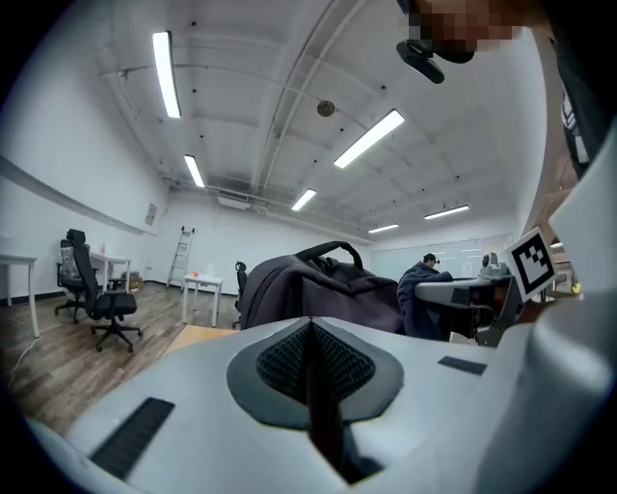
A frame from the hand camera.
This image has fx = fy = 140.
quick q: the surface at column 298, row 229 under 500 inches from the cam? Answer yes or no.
yes
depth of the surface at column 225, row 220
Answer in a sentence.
Along the camera's viewing axis, the surface at column 225, row 220 is 4237 millimeters out.
